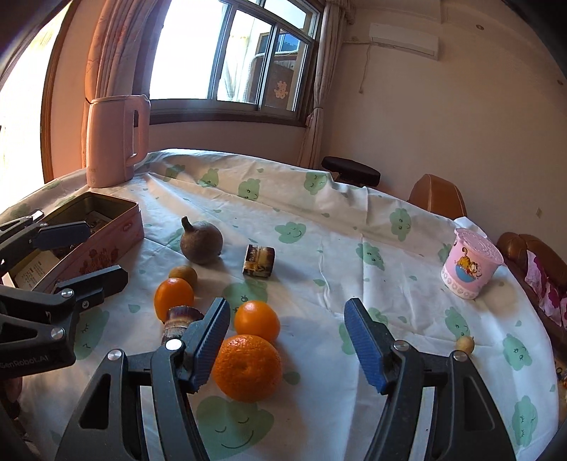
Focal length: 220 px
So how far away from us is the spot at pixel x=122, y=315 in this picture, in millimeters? 149 millimeters
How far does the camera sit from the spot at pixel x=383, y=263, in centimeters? 29.5 centimeters
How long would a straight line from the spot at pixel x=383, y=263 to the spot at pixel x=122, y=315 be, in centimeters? 32.8 centimeters
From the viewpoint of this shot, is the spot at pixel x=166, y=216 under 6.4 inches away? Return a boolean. false
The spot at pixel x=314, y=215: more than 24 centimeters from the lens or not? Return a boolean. true
